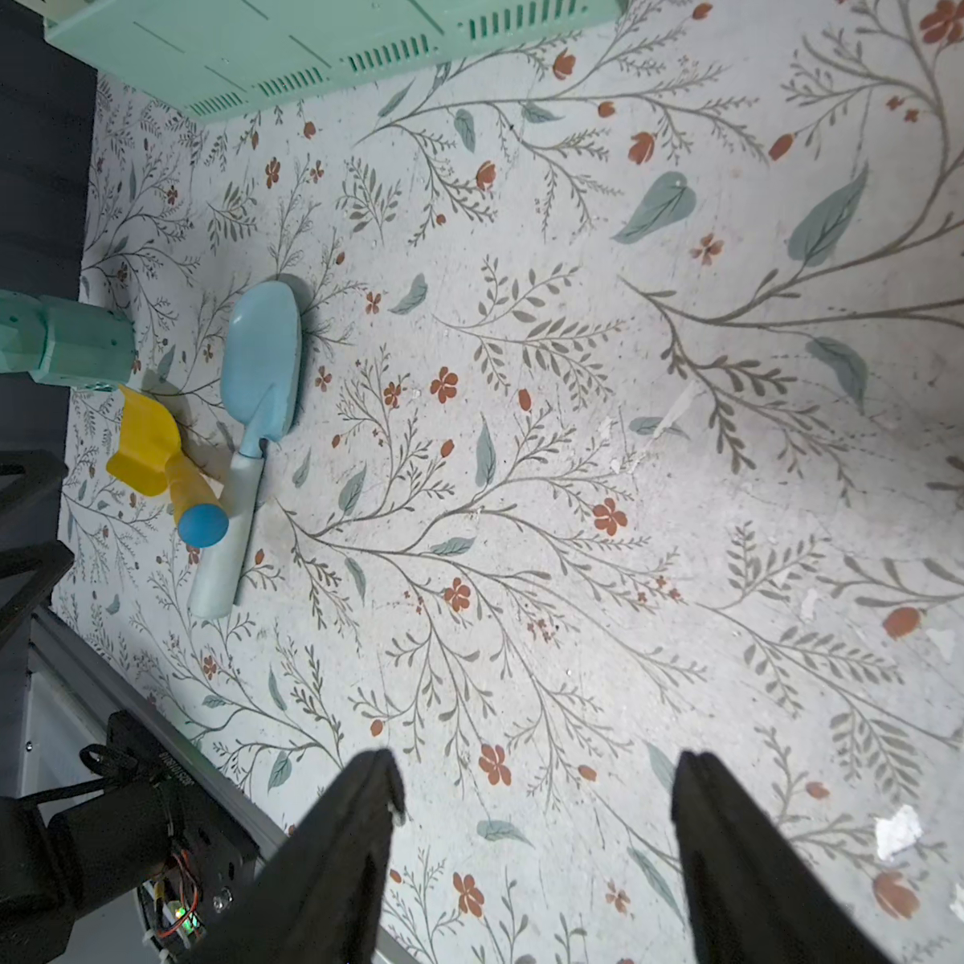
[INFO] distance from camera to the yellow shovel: 0.412 metres
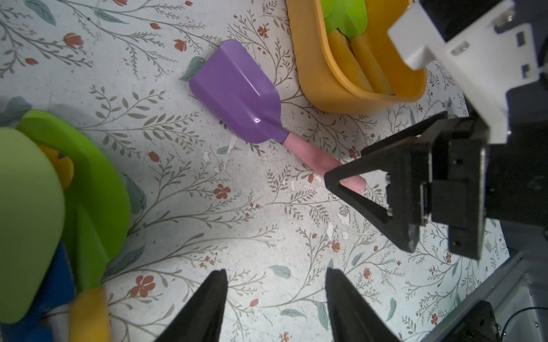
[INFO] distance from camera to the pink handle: 0.193 metres
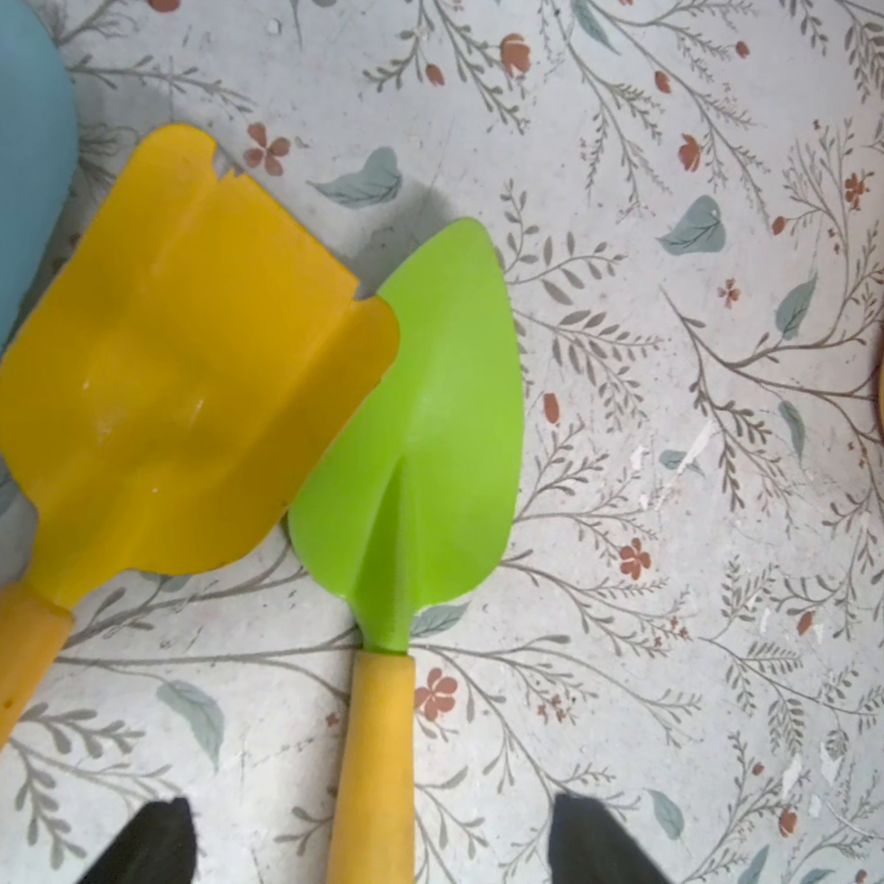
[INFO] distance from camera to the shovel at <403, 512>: 0.172 metres
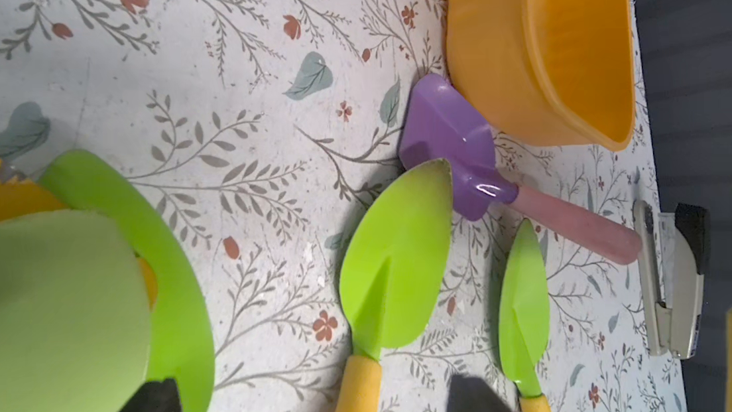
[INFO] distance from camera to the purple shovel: 0.278 metres
